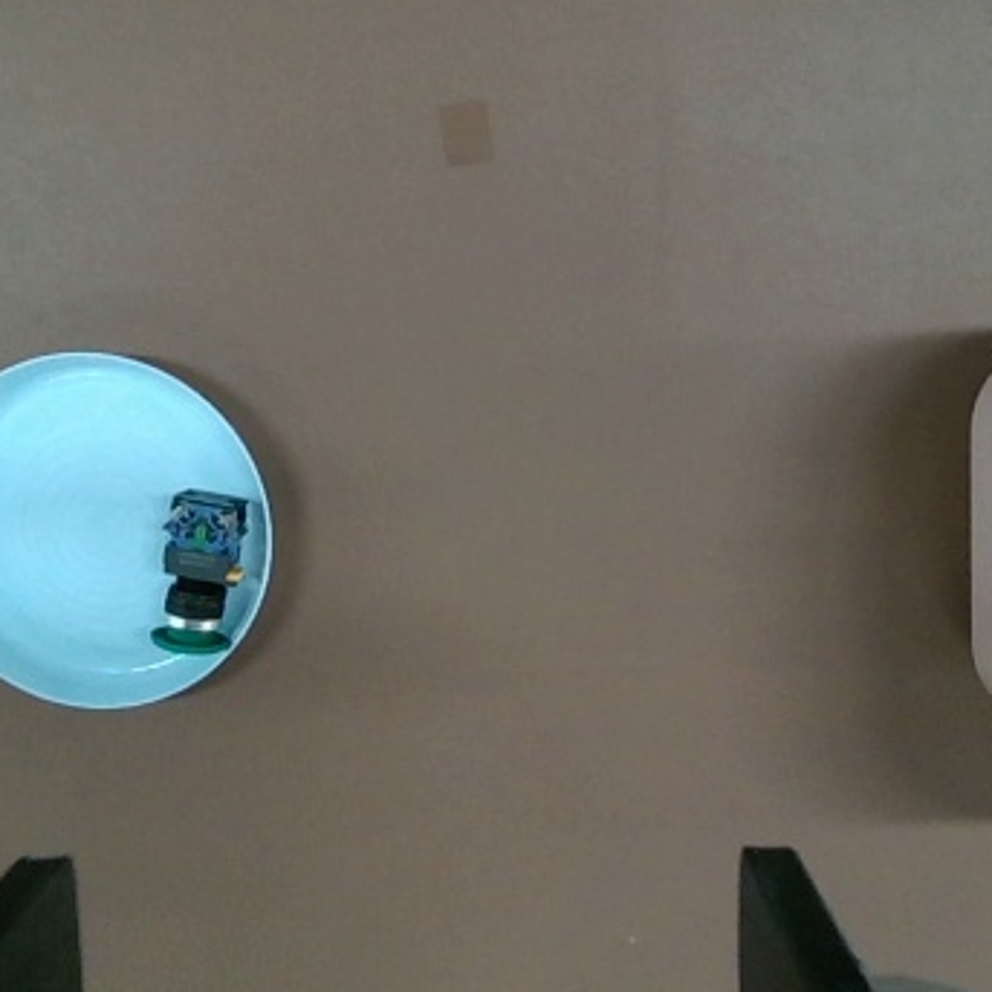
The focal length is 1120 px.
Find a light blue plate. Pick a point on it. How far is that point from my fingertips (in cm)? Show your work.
Where the fingertips would meet: at (415, 873), depth ~ 16.4 cm
Light blue plate: at (56, 467), depth ~ 57.5 cm
Ahead = object depth - fingertip depth = 57.5 - 16.4 = 41.1 cm
Right of the fingertips ~ -21.1 cm
Down from the fingertips ~ -5.3 cm
Distance = sqrt(ahead**2 + right**2 + down**2) = sqrt(41.1**2 + (-21.1)**2 + (-5.3)**2) = 46.5 cm
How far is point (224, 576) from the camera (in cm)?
55.5
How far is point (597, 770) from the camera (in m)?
0.589
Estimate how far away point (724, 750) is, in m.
0.584
